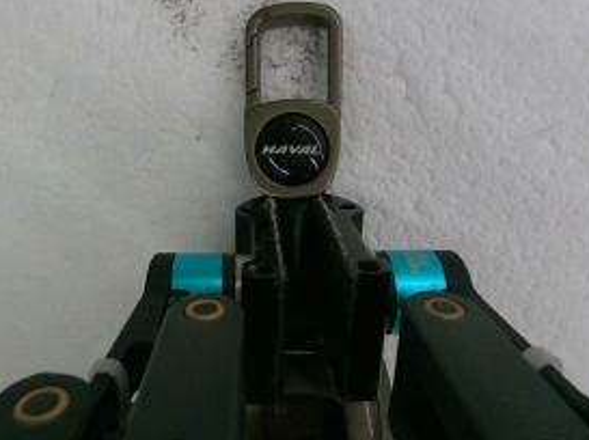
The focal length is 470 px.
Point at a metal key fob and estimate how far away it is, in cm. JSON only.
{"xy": [292, 126], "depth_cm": 8.3}
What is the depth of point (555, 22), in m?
0.104
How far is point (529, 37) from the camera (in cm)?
10.5
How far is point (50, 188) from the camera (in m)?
0.116
